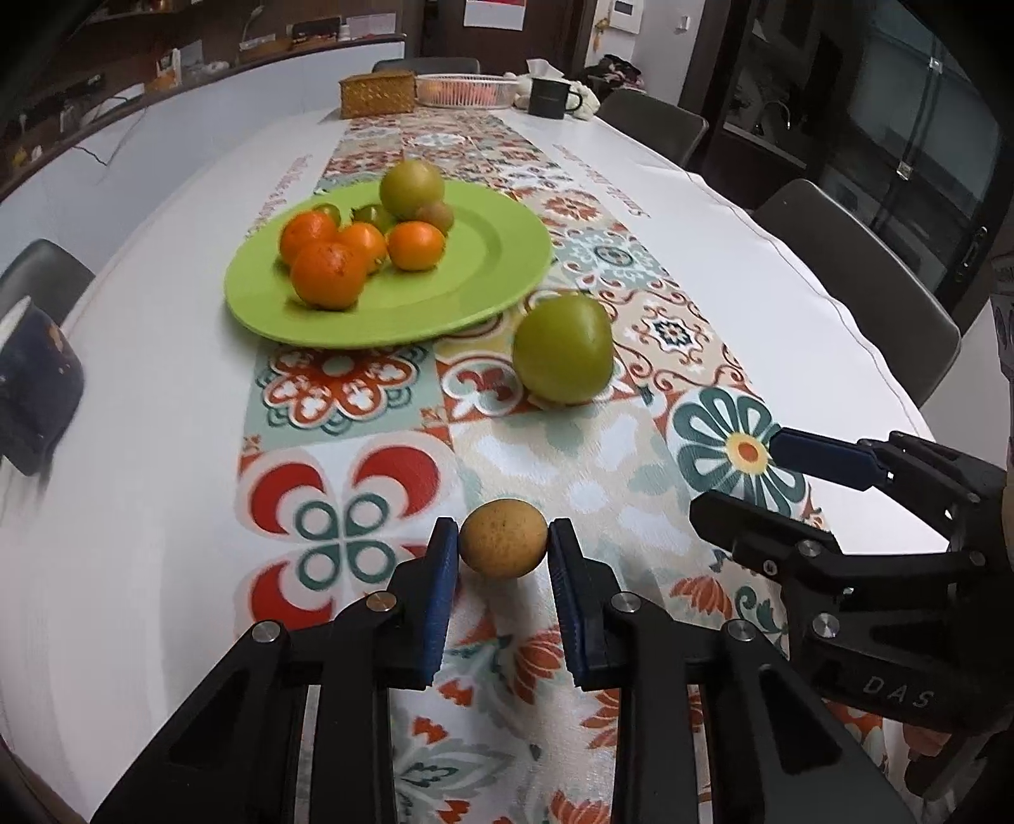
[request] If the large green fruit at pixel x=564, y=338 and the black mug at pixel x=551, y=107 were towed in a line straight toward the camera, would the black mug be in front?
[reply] No
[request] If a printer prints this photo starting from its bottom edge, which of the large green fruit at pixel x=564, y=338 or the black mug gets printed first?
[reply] The large green fruit
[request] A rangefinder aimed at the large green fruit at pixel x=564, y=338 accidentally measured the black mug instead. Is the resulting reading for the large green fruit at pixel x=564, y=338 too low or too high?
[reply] Too high
